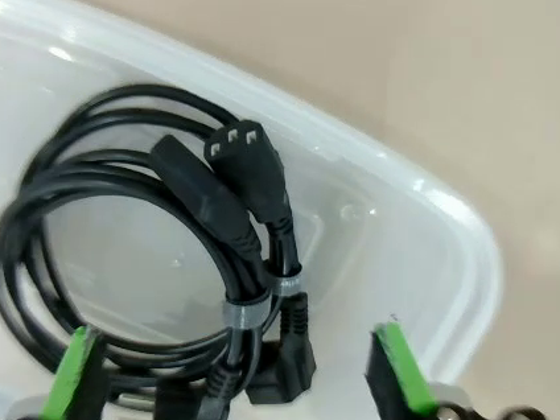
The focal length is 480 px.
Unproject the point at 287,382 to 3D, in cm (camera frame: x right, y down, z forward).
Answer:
(0.5, 9.1, 24.3)

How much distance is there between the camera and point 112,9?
23.6cm

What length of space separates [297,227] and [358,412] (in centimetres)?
14.4

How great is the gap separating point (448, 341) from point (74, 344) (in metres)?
0.127

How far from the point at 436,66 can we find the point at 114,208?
198 mm

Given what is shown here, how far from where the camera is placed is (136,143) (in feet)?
0.823

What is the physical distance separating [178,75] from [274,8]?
0.204 feet

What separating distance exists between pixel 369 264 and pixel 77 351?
0.630 feet

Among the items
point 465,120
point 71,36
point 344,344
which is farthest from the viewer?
point 344,344

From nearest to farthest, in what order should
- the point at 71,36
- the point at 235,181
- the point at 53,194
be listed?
the point at 235,181, the point at 53,194, the point at 71,36

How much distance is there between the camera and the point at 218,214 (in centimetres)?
17.5

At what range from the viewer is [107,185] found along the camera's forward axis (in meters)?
0.203

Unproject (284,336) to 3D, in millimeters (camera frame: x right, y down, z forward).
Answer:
(3, 64, 239)

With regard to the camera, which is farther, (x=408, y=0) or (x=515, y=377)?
(x=515, y=377)

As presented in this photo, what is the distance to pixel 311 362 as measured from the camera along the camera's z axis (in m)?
0.250

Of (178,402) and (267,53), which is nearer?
(178,402)

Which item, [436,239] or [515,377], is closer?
[436,239]

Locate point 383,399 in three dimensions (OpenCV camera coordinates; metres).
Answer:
(0.029, 0.052, 0.123)

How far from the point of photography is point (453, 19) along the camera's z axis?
241 mm

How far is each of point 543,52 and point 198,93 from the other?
8.00 inches

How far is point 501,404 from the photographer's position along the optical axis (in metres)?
0.313

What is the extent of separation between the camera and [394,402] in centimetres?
11.4

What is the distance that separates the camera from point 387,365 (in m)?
0.123
